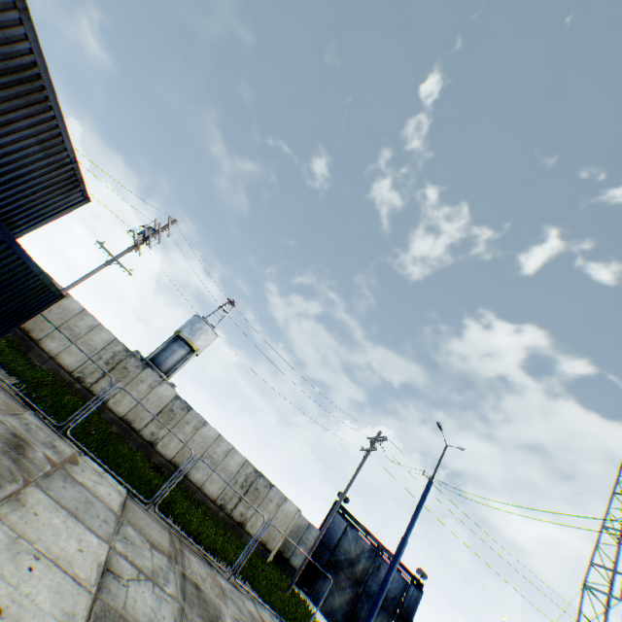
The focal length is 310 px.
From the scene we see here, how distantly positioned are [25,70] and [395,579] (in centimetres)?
3585

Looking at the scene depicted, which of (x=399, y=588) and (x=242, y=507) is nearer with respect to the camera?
(x=242, y=507)

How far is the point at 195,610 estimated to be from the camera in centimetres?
703

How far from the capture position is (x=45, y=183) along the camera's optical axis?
381 inches

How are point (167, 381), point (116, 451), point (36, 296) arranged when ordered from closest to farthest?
point (36, 296)
point (116, 451)
point (167, 381)

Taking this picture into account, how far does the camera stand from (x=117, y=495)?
938 centimetres

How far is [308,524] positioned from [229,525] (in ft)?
25.5

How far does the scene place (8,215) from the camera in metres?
9.59

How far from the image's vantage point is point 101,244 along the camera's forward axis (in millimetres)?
15484

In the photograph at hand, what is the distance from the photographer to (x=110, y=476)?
10.4m

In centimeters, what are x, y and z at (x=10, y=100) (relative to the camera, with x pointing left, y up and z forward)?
(690, 483, 714)

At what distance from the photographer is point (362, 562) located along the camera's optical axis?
2491 centimetres

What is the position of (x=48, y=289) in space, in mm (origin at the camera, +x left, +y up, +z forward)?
(8044, 669, 9516)

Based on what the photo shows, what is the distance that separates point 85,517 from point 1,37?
32.6ft

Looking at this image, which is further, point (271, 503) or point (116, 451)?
point (271, 503)

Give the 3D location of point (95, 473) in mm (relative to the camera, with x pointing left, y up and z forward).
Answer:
(6581, -4977, 9508)

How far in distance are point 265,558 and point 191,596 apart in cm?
1403

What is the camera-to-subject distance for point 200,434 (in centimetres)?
1920

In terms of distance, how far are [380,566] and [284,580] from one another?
12288 mm

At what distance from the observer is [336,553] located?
2422cm

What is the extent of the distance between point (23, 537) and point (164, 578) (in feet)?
12.5

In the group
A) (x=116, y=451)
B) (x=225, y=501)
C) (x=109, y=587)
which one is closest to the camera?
(x=109, y=587)

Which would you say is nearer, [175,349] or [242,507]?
[242,507]
